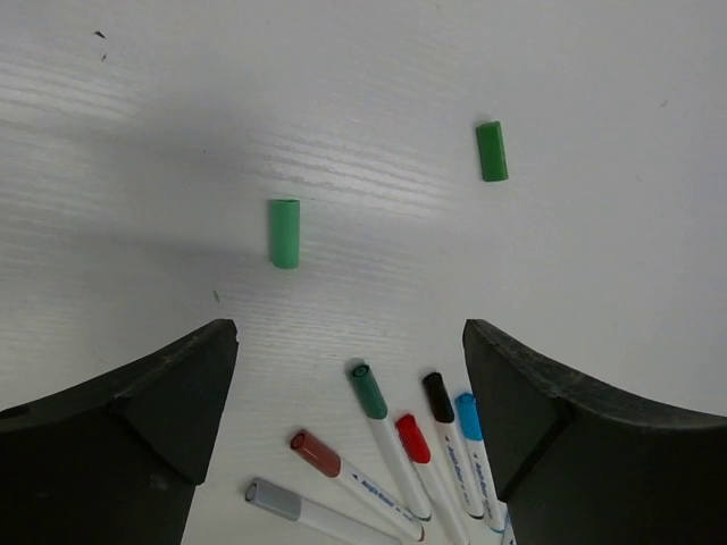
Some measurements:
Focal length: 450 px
Along the viewing direction, how far away is point x=133, y=313? Measure in cm. Digits only. -> 18.4
Point x=449, y=72 vs point x=483, y=301, which is nearer the lens? -> point x=449, y=72
I'd like the distance from the camera to point x=403, y=25. Measure in cm. Digits only. -> 20.2
I need the actual distance from point x=133, y=313 to point x=328, y=362, not the on-screen one. Measure in cm. Digits only. -> 9.5
depth from camera for point x=549, y=150
Measure in cm. Digits only. -> 25.6
